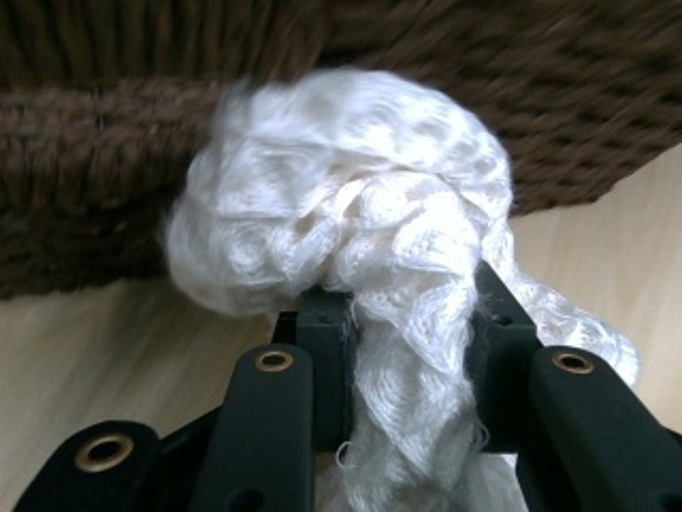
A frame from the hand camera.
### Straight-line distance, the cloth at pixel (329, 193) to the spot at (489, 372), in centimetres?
4 cm

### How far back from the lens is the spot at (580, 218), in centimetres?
19 cm

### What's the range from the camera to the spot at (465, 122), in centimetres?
8 cm

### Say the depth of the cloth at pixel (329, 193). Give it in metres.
0.08 m

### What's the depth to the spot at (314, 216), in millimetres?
77 mm

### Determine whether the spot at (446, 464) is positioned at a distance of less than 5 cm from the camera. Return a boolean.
false

